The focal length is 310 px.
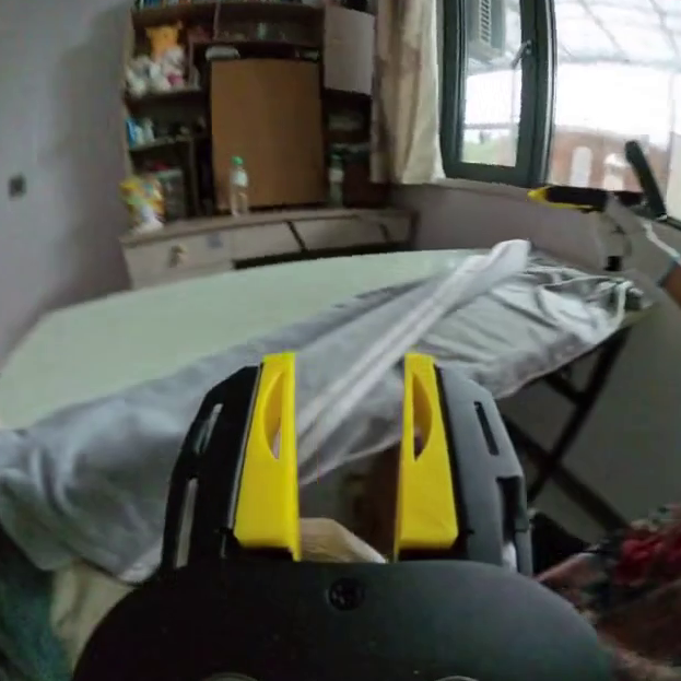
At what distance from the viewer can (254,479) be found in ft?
0.231

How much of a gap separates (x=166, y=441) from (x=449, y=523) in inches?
7.13

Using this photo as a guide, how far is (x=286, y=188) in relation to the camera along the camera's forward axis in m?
1.210

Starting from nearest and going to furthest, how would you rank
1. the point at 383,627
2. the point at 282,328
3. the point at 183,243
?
1. the point at 383,627
2. the point at 282,328
3. the point at 183,243

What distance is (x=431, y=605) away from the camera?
40 millimetres

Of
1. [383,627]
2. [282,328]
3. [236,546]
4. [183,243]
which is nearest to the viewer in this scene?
[383,627]

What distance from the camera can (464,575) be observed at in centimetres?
4.4

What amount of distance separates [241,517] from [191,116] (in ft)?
5.064

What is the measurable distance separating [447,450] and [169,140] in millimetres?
1440

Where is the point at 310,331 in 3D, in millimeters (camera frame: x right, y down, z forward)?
(-30, -9, 313)

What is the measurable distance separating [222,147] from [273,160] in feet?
0.723

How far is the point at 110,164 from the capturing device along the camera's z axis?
1.038 metres

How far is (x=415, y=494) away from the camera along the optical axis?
66 mm

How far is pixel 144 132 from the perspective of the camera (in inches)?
37.95

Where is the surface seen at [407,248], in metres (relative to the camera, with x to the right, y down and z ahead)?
(0.323, -0.453, 1.443)

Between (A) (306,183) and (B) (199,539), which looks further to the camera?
(A) (306,183)

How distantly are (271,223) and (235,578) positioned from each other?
1.164m

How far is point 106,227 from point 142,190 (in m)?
0.344

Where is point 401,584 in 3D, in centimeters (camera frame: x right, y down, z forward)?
(1.1, 4.4, 4.4)

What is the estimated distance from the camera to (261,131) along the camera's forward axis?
1079mm

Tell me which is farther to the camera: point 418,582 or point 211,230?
point 211,230

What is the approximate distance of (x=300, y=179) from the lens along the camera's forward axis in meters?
1.217
